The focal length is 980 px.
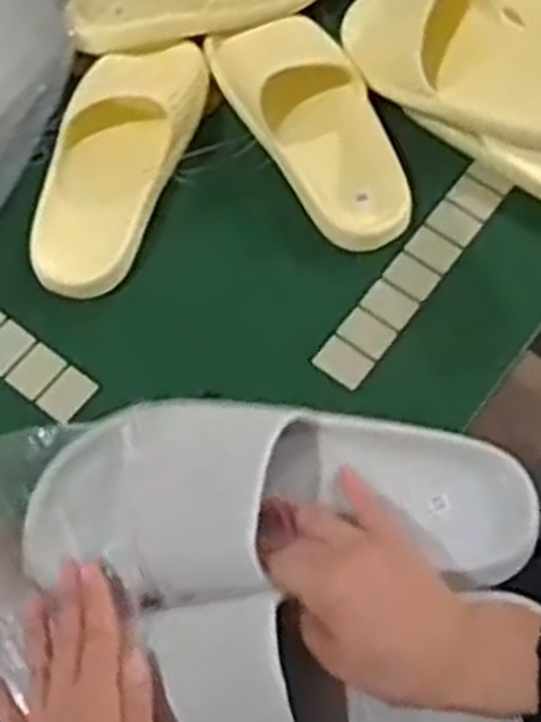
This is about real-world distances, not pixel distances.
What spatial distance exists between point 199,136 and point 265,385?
0.229 metres

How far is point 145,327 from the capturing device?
75.6 centimetres

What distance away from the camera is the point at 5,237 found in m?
0.767

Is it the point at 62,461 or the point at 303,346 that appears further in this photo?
the point at 303,346

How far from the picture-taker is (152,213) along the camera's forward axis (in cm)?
77.4

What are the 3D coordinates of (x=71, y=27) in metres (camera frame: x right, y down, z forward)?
(-0.167, -0.282, 0.819)

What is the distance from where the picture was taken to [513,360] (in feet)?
2.466

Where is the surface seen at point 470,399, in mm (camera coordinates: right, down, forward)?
(152, 29, 735)

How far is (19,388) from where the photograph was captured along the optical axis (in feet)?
2.384

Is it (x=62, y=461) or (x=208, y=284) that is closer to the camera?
(x=62, y=461)

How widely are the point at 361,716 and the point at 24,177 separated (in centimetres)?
49.6

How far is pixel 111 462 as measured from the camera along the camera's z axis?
1.794 ft

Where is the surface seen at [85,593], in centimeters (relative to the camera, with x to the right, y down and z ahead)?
(-9.5, 12.0, 51.5)

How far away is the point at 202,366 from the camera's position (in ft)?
2.455

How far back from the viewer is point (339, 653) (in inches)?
18.65

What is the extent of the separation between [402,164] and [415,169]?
0.53 inches

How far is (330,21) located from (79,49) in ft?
0.734

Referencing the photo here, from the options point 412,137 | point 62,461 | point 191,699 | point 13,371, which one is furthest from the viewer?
point 412,137

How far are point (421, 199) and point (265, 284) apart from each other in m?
0.148

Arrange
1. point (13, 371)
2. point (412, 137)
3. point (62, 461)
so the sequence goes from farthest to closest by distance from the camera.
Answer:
1. point (412, 137)
2. point (13, 371)
3. point (62, 461)

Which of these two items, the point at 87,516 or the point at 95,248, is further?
the point at 95,248

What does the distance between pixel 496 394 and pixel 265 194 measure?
244mm

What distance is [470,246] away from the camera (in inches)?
30.88
